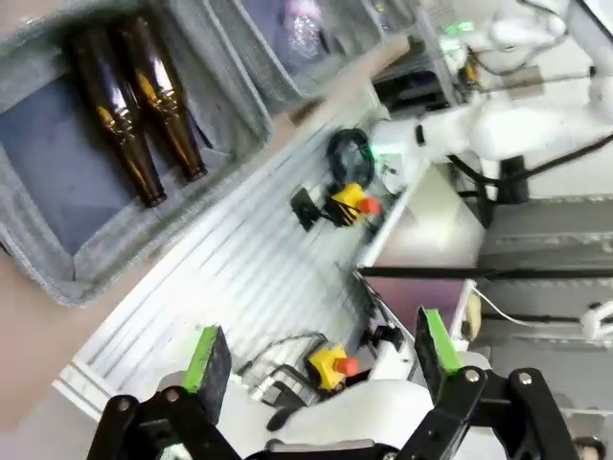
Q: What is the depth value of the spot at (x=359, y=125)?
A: 919 millimeters
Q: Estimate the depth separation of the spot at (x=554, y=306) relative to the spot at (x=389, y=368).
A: 1592 millimeters
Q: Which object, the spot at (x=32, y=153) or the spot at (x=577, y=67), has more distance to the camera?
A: the spot at (x=577, y=67)
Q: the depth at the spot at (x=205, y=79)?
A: 363 millimeters
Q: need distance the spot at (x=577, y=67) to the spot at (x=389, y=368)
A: 3092 millimeters
